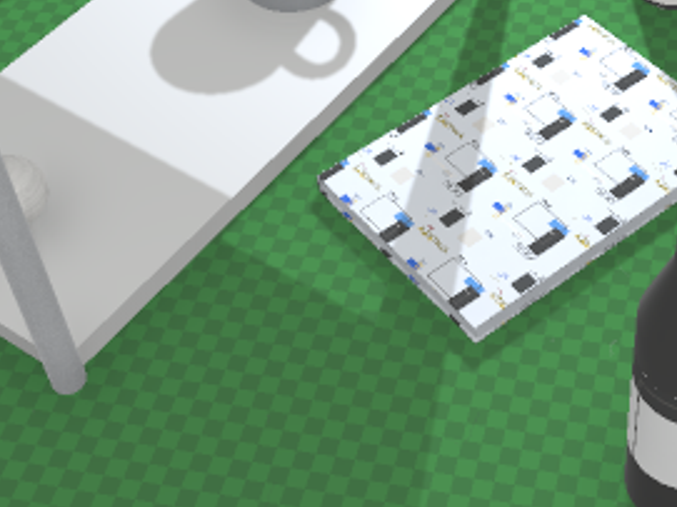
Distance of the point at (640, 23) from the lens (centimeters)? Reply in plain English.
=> The point at (640, 23) appears at a camera distance of 97.9 centimetres.
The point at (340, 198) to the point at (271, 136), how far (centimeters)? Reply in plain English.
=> The distance of the point at (340, 198) from the point at (271, 136) is about 7.0 centimetres.
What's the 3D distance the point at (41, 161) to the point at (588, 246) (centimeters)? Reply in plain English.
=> The segment joining the point at (41, 161) and the point at (588, 246) has a length of 34.4 centimetres.
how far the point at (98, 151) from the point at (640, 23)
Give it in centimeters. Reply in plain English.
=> The distance from the point at (98, 151) to the point at (640, 23) is 37.1 centimetres.
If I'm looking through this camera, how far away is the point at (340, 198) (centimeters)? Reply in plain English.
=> Looking through the camera, the point at (340, 198) is about 88.6 centimetres away.
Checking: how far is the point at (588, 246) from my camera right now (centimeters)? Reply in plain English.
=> The point at (588, 246) sits 84.3 centimetres from the camera.
